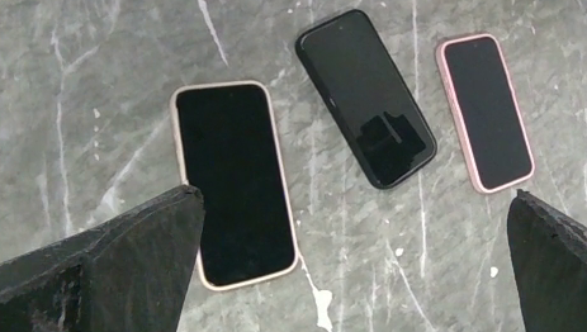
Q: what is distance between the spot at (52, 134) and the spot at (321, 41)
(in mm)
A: 213 mm
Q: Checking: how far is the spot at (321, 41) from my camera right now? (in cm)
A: 46.1 cm
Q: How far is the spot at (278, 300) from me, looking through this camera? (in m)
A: 0.436 m
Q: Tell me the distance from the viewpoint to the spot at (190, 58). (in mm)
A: 432 mm
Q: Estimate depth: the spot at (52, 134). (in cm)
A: 39.5 cm
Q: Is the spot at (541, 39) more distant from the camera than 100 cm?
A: Nope
